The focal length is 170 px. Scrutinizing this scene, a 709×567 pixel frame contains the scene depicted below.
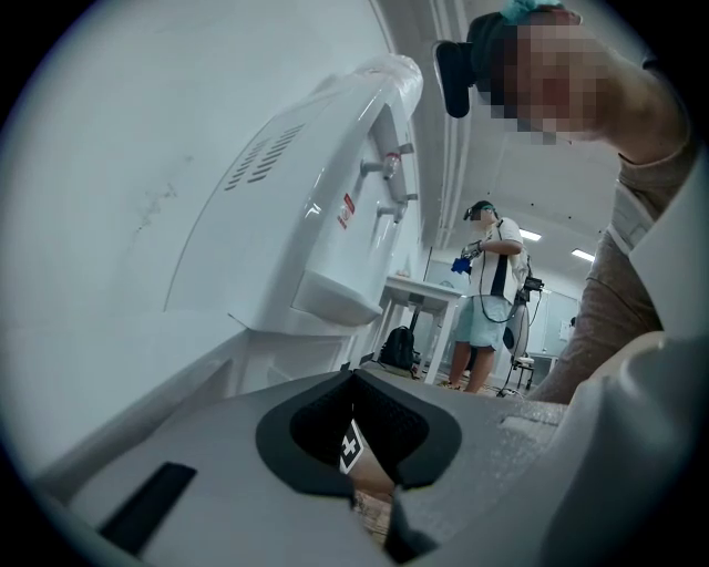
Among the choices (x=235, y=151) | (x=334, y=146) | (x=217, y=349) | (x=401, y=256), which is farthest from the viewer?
(x=401, y=256)

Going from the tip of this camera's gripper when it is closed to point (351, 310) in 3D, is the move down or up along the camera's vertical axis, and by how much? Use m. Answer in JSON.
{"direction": "up", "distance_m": 0.025}

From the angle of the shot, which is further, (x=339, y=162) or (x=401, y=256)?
(x=401, y=256)

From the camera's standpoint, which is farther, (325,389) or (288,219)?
(288,219)

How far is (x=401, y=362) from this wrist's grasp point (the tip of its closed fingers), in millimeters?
2061

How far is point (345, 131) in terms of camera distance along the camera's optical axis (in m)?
0.14

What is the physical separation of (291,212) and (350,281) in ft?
0.58

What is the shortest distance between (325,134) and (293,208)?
11.4 cm

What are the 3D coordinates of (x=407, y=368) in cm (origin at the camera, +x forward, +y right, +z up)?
(184.0, 63.3, -99.5)

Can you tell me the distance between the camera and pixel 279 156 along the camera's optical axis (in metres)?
0.17

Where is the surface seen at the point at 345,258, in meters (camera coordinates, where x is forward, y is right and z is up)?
(0.257, -0.014, 0.042)

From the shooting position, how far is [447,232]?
3598 mm

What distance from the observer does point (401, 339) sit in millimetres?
2002

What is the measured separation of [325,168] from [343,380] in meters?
0.17

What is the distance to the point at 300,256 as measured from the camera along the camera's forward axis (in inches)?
5.13

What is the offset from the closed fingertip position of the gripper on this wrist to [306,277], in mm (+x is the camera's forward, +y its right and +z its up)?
(30, -49, 60)

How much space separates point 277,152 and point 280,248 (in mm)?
180

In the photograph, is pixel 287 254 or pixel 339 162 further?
pixel 339 162

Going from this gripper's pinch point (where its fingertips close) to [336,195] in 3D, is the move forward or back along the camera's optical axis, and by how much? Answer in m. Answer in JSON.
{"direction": "forward", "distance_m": 0.037}

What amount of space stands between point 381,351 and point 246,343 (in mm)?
2052

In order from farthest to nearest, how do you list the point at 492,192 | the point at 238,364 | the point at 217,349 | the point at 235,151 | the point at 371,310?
the point at 492,192, the point at 235,151, the point at 371,310, the point at 238,364, the point at 217,349

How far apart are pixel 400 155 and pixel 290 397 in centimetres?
32.4

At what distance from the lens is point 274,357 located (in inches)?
7.24

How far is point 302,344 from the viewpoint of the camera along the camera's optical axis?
0.762ft

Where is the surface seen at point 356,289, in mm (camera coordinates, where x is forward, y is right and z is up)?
(313, 4, -8)

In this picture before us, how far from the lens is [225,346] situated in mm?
79

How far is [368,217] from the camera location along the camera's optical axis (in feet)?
0.98
